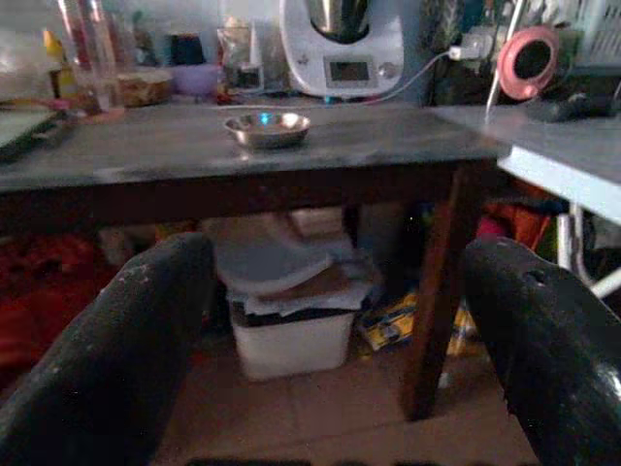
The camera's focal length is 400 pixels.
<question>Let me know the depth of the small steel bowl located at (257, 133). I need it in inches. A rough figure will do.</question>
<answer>22 in.</answer>
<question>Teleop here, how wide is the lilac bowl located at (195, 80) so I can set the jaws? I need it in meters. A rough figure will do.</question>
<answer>0.07 m.</answer>
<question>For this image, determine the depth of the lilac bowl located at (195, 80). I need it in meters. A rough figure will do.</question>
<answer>0.89 m.</answer>
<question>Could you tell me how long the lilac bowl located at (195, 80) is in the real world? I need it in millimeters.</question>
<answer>100 mm.</answer>
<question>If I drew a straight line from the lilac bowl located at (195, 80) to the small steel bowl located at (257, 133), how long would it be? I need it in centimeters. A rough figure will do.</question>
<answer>43 cm.</answer>
